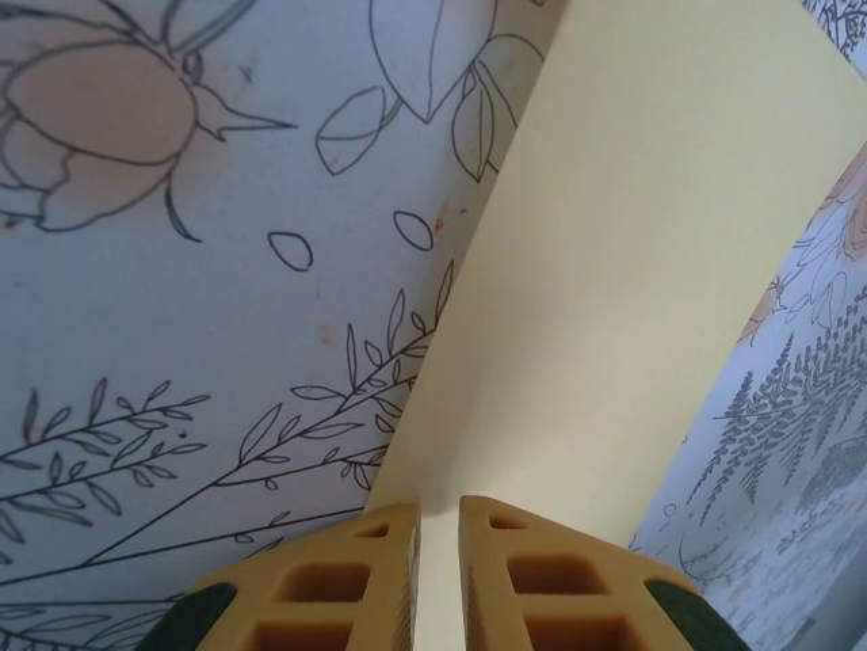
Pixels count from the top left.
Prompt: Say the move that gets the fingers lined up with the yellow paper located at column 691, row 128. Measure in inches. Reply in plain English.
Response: About 1.6 in to the right and 2.5 in up.

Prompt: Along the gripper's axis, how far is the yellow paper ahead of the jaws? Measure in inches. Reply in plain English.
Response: 0.9 in or so.

